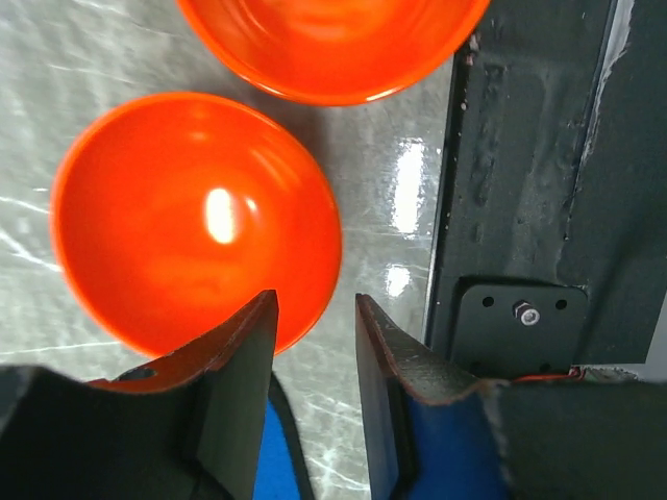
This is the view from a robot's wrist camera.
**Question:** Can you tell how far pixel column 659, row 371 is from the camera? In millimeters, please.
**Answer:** approximately 238 mm

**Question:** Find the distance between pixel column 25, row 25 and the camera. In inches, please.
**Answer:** approximately 7.2 in

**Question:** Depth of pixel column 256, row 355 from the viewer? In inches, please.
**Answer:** approximately 4.3 in

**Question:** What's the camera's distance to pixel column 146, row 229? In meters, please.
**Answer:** approximately 0.187 m

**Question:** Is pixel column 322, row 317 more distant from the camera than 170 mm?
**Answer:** yes

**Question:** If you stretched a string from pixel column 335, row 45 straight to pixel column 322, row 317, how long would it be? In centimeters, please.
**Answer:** approximately 13.8 cm

